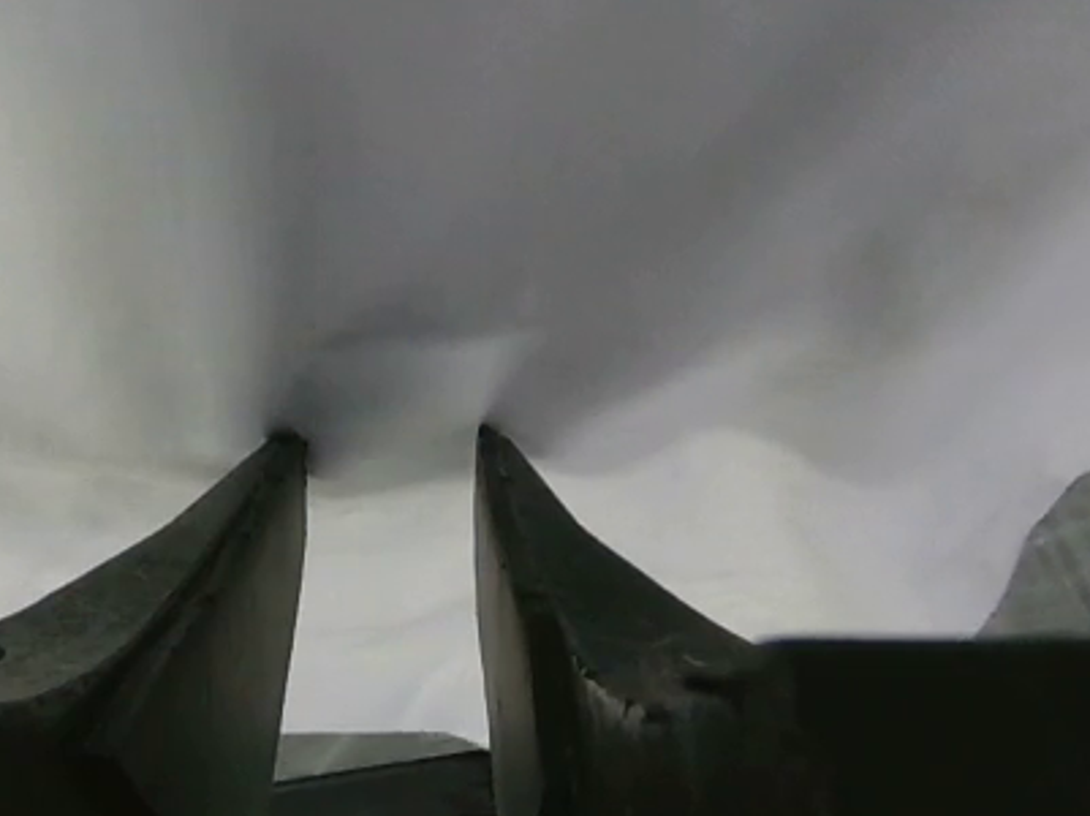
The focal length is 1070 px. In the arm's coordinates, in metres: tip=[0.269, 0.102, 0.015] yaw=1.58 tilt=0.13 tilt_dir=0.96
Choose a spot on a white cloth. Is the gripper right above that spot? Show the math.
White cloth: at (718, 82)
Going straight down, the gripper lands at: (381, 409)
Gap right in the image ≈ 0.039 m
Gap up in the image ≈ 0.052 m
Image right, in the arm's axes = (cos(yaw), sin(yaw)) = (cos(1.58), sin(1.58)) = (-0.009, 1.000)
Image up, in the arm's axes = (-sin(yaw), cos(yaw)) = (-1.000, -0.009)
Move = gap right × image right + gap up × image up = 0.039 × (-0.009, 1.000) + 0.052 × (-1.000, -0.009) = (-0.052, 0.039) m
Target = tip + move = (0.269, 0.102) + (-0.052, 0.039) = (0.217, 0.141) m
Distance to move = √((-0.052)² + 0.039²) = 0.065 m
Lined up (within 0.02 m)? 0.065 ≥ 0.02, so no
